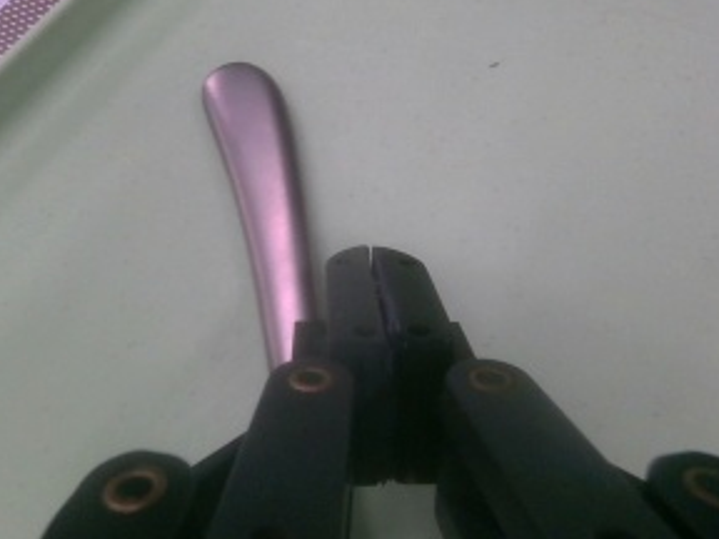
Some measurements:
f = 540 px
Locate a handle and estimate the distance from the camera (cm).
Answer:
(255, 173), 12 cm
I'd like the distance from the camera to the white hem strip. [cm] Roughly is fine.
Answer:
not in frame
